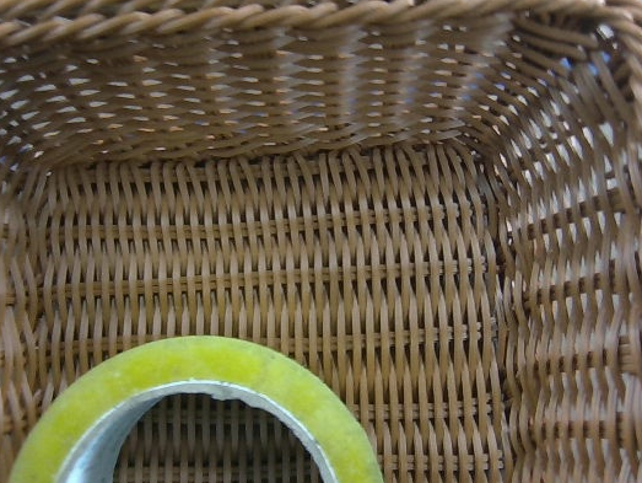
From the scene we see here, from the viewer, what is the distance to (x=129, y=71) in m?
0.185

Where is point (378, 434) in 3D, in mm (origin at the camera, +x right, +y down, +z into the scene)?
(22, 72, 213)

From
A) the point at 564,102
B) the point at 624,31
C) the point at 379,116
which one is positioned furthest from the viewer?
the point at 379,116

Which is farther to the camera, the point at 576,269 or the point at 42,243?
the point at 42,243

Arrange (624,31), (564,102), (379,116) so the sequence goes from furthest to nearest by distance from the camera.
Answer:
1. (379,116)
2. (564,102)
3. (624,31)

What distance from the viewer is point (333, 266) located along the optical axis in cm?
22.1

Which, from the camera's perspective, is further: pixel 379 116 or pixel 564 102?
pixel 379 116

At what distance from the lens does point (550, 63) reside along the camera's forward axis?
18.5cm

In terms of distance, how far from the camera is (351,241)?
0.223 meters

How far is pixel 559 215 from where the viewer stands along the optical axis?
0.657ft

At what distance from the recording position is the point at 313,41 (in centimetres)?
18.0

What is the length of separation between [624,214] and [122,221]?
17.6cm

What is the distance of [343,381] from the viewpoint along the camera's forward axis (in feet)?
0.712

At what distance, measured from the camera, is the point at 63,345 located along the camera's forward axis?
21.4 cm

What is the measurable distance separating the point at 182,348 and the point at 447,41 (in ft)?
0.414

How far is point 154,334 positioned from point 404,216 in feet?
0.350

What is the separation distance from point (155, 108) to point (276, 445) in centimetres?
13.0

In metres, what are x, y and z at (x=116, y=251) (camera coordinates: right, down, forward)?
(-0.080, 0.004, 0.220)

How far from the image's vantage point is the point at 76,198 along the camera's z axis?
0.223 metres

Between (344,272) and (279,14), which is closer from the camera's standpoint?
(279,14)

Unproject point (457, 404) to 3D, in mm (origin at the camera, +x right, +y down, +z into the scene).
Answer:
(51, 61, 215)

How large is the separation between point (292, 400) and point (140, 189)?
10.7 centimetres

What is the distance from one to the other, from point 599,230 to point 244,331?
12.8 centimetres
